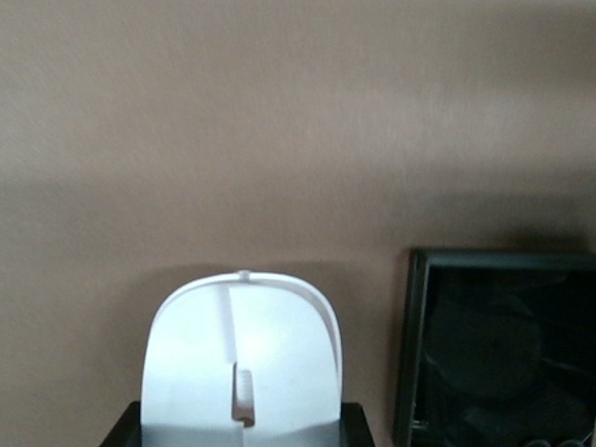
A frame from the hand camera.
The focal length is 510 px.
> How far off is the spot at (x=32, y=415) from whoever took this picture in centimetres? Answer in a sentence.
The depth at the spot at (x=32, y=415) is 17.5 centimetres.
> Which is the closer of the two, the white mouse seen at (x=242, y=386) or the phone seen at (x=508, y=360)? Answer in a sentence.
Depth-wise, of the white mouse seen at (x=242, y=386) and the phone seen at (x=508, y=360), the nearer is the white mouse.
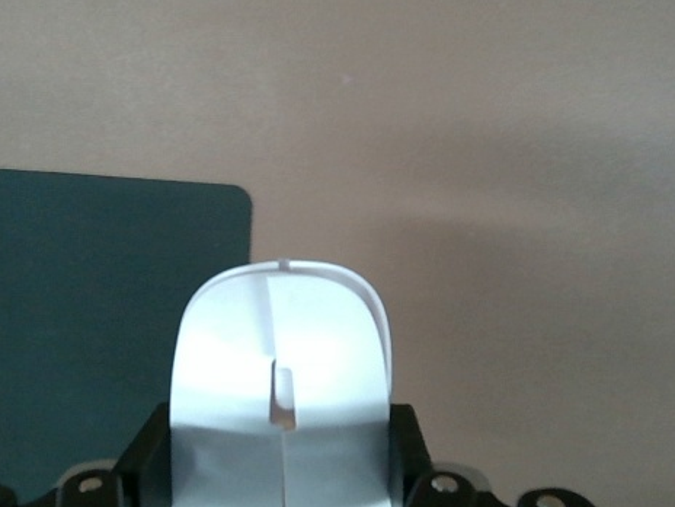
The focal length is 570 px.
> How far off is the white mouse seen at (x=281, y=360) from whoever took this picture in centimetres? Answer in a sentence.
The depth at the white mouse seen at (x=281, y=360) is 14.4 centimetres.
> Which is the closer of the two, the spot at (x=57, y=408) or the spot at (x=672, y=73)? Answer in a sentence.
Depth-wise, of the spot at (x=57, y=408) and the spot at (x=672, y=73), the nearer is the spot at (x=672, y=73).
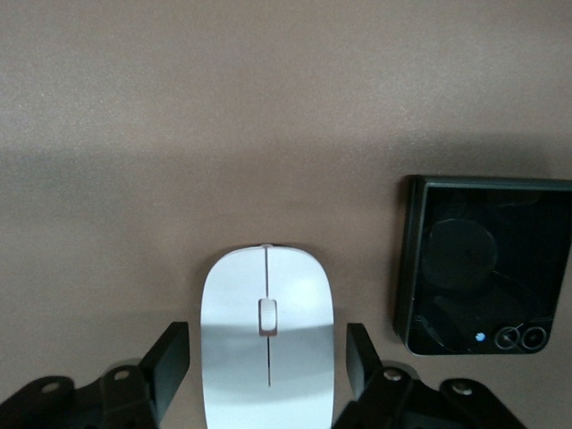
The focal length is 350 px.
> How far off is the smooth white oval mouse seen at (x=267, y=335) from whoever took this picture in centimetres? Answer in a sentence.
The depth at the smooth white oval mouse seen at (x=267, y=335) is 14.4 centimetres.
